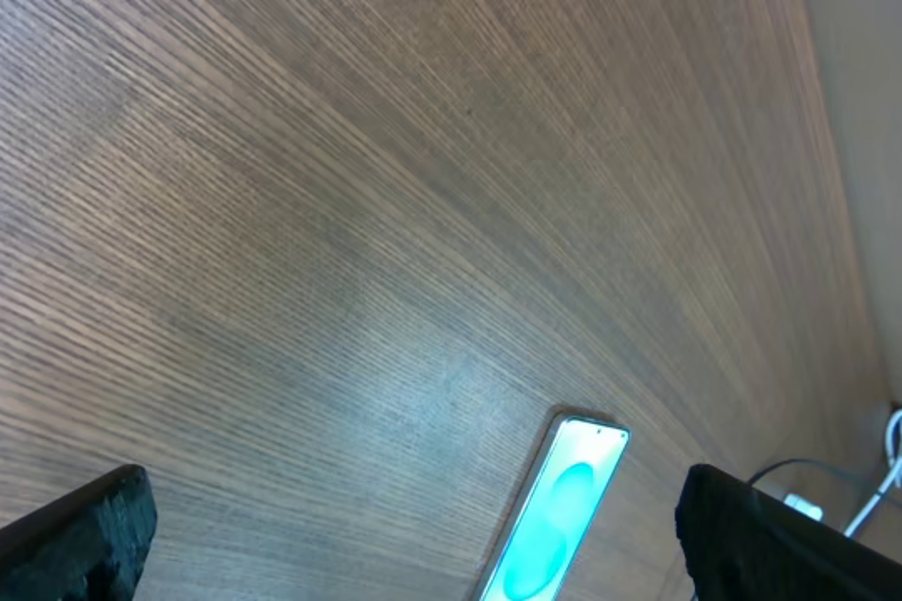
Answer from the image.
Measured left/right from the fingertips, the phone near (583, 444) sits 0.09 m right.
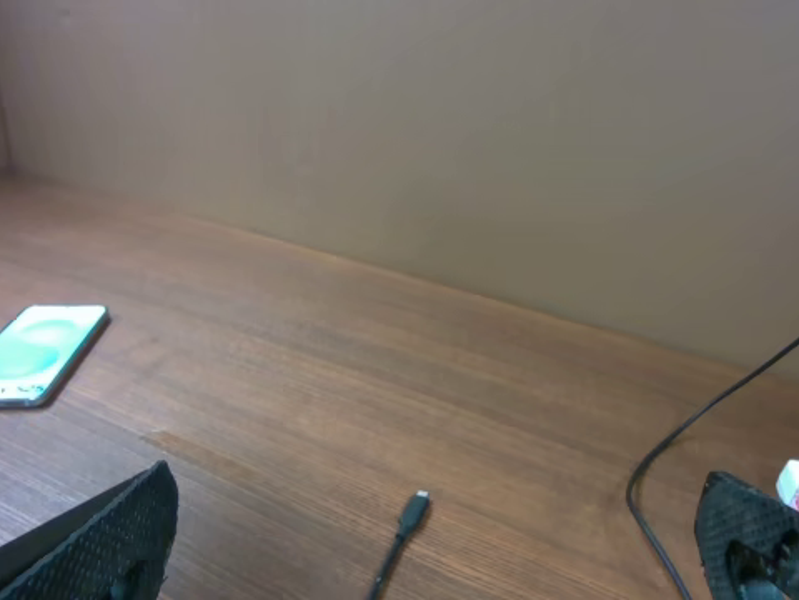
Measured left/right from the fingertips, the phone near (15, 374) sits 0.31 m left.
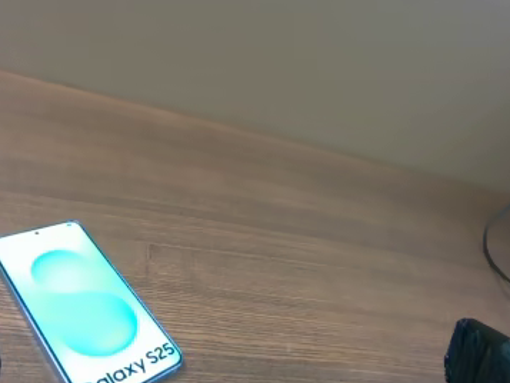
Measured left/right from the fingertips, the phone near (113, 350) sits 0.07 m left.
